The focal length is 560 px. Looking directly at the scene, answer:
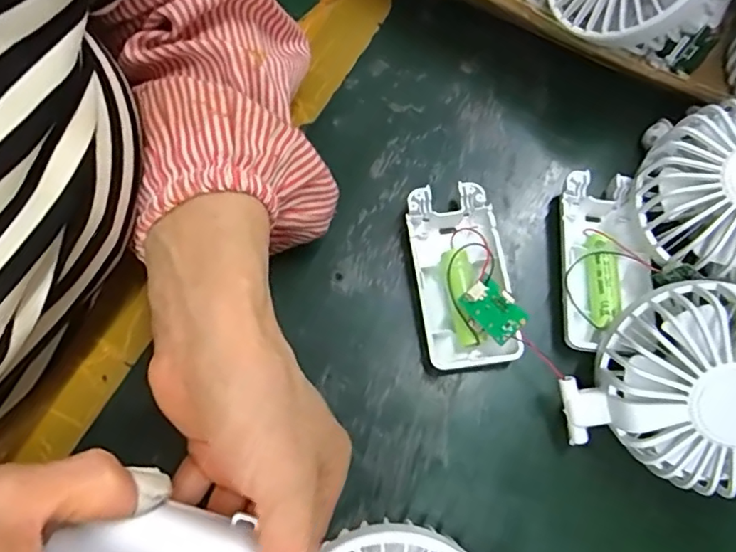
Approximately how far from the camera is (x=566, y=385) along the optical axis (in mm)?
248

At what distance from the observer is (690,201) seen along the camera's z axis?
25.2 centimetres

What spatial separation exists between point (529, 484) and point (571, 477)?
0.071ft

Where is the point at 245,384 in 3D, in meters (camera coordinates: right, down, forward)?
(-0.041, 0.036, 0.186)

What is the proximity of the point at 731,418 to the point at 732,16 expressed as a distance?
0.268 metres

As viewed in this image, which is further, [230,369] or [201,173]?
[201,173]

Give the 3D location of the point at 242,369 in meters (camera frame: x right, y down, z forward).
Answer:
(-0.042, 0.031, 0.188)

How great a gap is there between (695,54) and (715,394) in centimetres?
19.9

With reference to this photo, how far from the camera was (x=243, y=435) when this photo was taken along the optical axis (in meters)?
0.184

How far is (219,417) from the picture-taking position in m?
0.189

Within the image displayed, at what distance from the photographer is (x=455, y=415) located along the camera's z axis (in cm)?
26.9

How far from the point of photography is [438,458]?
258 mm

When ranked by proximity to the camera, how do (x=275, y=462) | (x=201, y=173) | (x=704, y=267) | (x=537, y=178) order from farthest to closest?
1. (x=537, y=178)
2. (x=704, y=267)
3. (x=201, y=173)
4. (x=275, y=462)

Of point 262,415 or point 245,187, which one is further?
point 245,187

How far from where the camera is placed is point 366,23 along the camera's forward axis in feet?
1.114

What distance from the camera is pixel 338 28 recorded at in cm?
34.0

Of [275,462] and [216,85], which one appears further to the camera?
[216,85]

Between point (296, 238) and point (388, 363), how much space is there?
0.076 m

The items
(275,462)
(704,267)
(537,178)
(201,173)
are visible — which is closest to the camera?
(275,462)

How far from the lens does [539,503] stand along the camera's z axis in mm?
256

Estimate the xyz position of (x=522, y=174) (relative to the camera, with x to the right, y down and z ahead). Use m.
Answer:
(0.085, -0.056, 0.310)

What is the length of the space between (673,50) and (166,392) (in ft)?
1.045

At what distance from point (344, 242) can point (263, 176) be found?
7.1 cm
